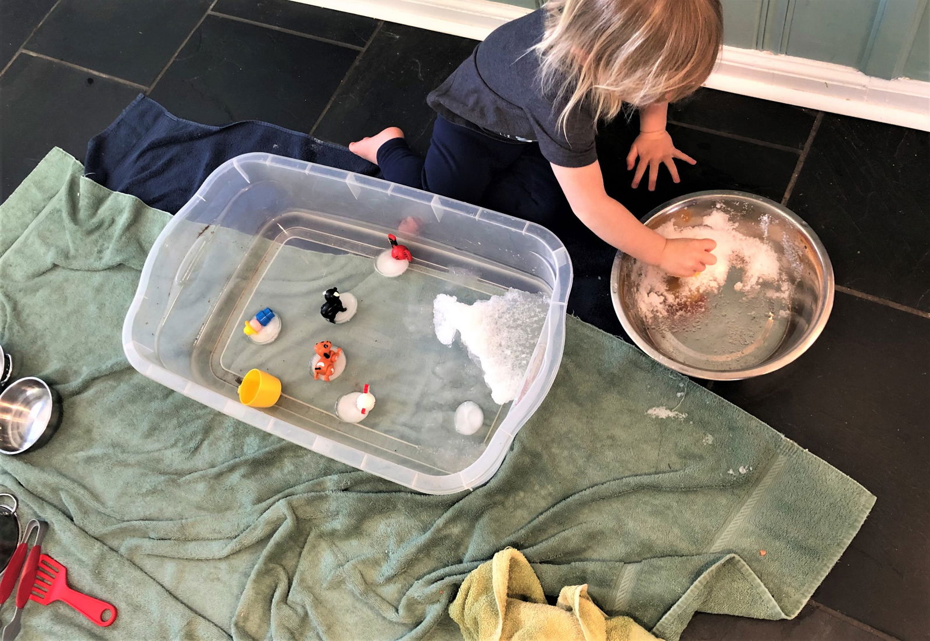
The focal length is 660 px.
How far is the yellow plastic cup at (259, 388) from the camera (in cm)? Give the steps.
Endpoints: (238, 388), (282, 388)
Physical size ≈ 7.1 cm
Apparent size = 282 − 238 = 44 px
Distance = focal length × physical size ÷ apparent size = 660 × 7.1 ÷ 44 = 106.5 cm
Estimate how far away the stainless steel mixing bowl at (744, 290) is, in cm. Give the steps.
Endpoints: (610, 284), (835, 284)
Physical size ≈ 33.4 cm
Apparent size = 835 − 610 = 225 px
Distance = focal length × physical size ÷ apparent size = 660 × 33.4 ÷ 225 = 98.0 cm
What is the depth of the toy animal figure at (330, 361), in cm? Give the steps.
Endpoints: (327, 340), (327, 381)
Physical size ≈ 6.7 cm
Apparent size = 381 − 340 = 41 px
Distance = focal length × physical size ÷ apparent size = 660 × 6.7 ÷ 41 = 107.9 cm
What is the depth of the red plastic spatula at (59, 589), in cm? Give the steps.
Endpoints: (34, 581), (116, 612)
Physical size ≈ 13.4 cm
Apparent size = √((116 − 34)² + (612 − 581)²) = 88 px
Distance = focal length × physical size ÷ apparent size = 660 × 13.4 ÷ 88 = 100.5 cm
